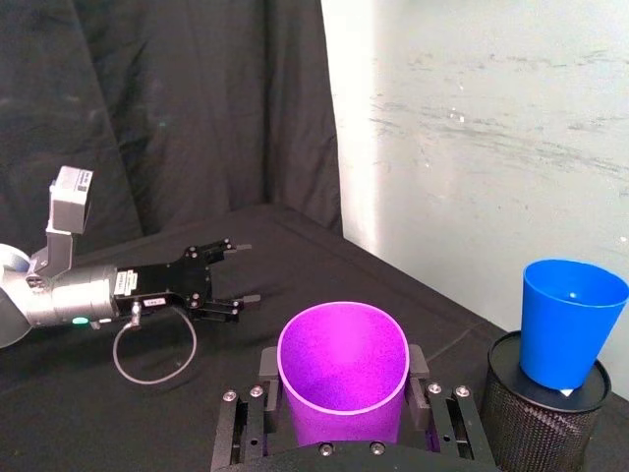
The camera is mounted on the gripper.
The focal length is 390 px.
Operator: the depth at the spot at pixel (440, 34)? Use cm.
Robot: 75.5 centimeters.
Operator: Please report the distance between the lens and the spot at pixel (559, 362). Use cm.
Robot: 27.0 centimeters.
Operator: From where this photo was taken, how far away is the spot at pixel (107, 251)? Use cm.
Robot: 77.8 centimeters.
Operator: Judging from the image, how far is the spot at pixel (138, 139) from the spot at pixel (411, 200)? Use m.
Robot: 0.639 meters.
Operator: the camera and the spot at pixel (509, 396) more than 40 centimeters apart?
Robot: No.
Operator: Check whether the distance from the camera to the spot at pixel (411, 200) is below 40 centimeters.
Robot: No.
